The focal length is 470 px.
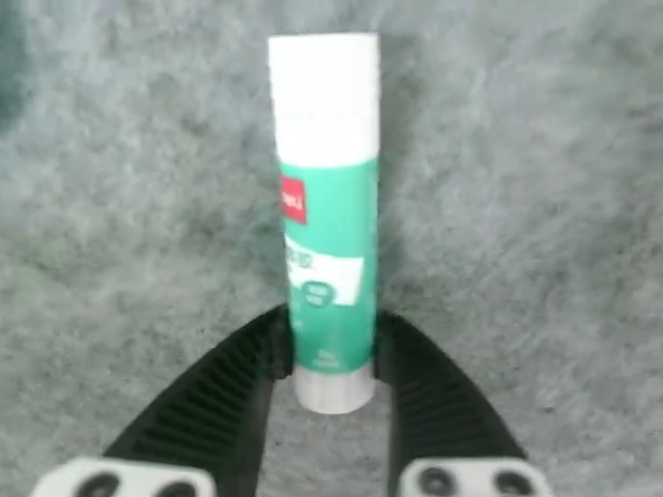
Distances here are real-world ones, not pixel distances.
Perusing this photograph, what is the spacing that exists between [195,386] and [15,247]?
0.206 ft

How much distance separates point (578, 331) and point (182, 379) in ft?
0.33

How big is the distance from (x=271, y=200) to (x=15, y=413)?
10.6 centimetres

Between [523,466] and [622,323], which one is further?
[622,323]

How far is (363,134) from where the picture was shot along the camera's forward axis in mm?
87

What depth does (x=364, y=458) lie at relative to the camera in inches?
5.77

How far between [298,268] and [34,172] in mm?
66

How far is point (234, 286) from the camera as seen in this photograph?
0.394 ft

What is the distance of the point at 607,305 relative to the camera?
12.2 cm

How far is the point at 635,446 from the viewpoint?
0.14 metres

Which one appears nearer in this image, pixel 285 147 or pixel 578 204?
pixel 285 147

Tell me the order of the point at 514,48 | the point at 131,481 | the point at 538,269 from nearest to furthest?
the point at 131,481
the point at 514,48
the point at 538,269

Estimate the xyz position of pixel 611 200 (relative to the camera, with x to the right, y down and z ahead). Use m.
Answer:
(0.064, -0.011, 0.110)

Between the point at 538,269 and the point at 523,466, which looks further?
the point at 538,269

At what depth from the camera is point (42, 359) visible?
5.15 inches

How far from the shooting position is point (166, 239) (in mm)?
115

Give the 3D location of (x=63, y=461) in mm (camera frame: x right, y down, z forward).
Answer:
(-88, 68, 148)

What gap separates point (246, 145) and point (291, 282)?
33mm

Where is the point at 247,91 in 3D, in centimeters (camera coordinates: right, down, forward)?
(-2.0, -3.4, 10.1)

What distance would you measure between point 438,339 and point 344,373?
3.0 centimetres

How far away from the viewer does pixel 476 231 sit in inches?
4.47

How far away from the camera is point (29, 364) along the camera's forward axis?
0.13 meters

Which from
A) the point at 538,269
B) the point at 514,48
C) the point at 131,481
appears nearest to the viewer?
the point at 131,481
